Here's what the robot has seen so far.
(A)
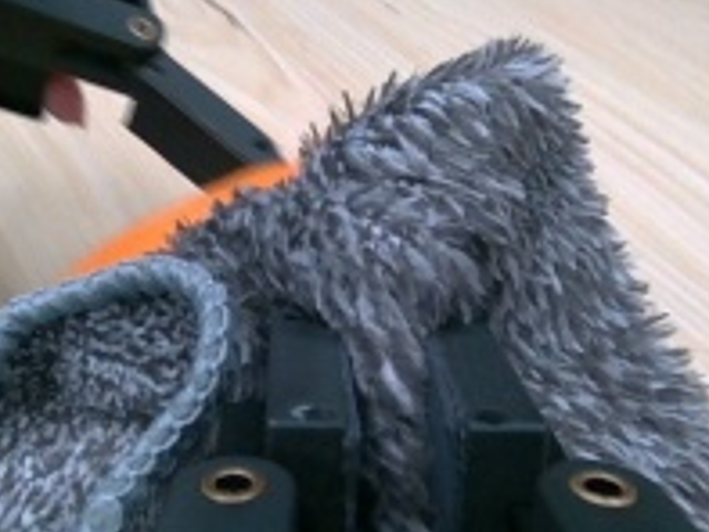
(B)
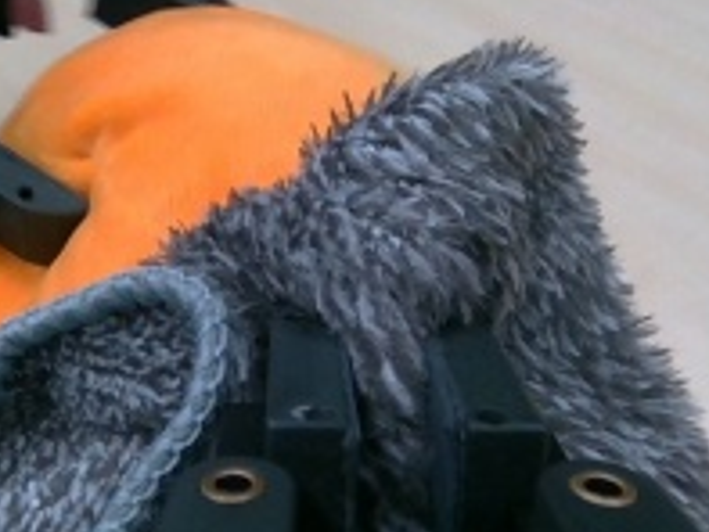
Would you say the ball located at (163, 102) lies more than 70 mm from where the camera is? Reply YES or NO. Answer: YES.
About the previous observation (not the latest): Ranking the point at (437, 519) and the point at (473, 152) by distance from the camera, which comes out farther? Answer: The point at (473, 152).
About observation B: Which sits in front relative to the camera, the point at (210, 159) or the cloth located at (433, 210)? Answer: The cloth located at (433, 210).
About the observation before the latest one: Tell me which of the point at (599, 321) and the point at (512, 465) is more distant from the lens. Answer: The point at (599, 321).
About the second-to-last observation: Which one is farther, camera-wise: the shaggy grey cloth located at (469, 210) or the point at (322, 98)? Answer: The point at (322, 98).
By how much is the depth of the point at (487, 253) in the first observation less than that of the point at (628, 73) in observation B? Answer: 209 mm.
